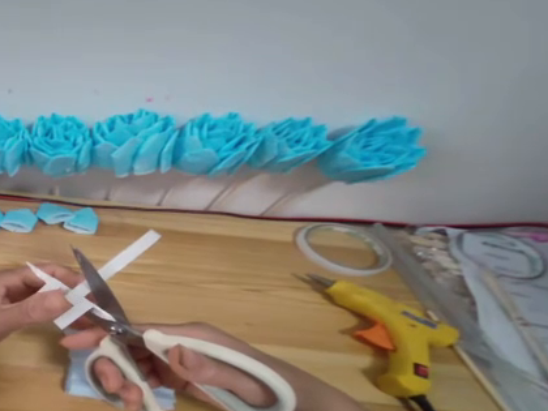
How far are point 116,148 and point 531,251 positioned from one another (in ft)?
1.485

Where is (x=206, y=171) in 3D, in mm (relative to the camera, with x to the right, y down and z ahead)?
(-52, -43, 403)

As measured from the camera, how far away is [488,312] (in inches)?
20.06

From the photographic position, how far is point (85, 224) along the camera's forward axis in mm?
400

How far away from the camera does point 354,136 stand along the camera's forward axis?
1.467 feet

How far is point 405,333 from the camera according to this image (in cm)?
43.1

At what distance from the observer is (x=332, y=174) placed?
1.544 ft

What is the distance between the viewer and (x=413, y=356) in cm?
40.9

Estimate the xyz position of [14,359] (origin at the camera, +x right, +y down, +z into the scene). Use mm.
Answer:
(-170, 149, 256)

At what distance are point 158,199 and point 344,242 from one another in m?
0.201

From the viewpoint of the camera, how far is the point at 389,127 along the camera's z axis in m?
0.457

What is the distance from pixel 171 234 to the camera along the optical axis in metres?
0.454

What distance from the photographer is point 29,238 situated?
0.359 m

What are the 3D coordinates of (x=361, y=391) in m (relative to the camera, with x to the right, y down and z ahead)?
(0.072, 0.193, 0.381)
